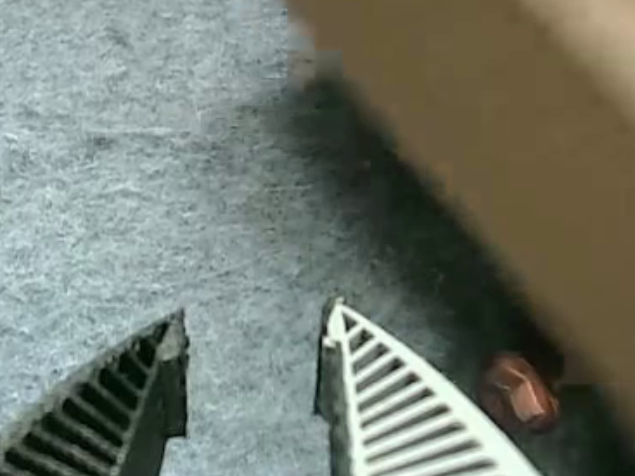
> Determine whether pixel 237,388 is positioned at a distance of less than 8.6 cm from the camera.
nope
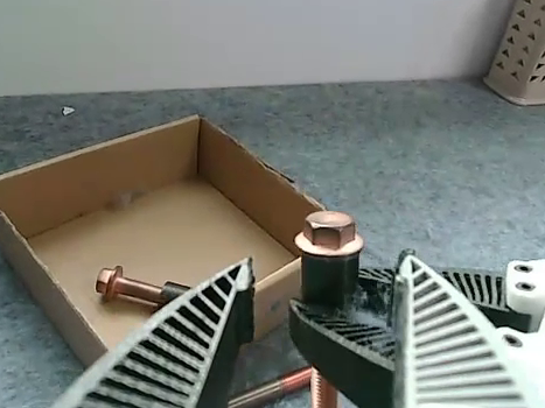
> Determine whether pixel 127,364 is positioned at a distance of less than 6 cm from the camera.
nope
